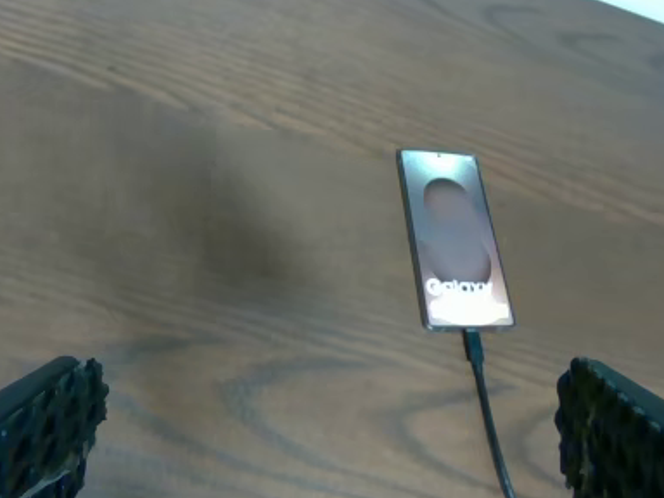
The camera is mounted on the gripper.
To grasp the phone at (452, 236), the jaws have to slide right.
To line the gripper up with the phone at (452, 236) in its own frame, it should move 101 mm to the right and 169 mm down.
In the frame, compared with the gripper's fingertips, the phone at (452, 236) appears higher.
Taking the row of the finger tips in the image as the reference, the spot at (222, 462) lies below it.
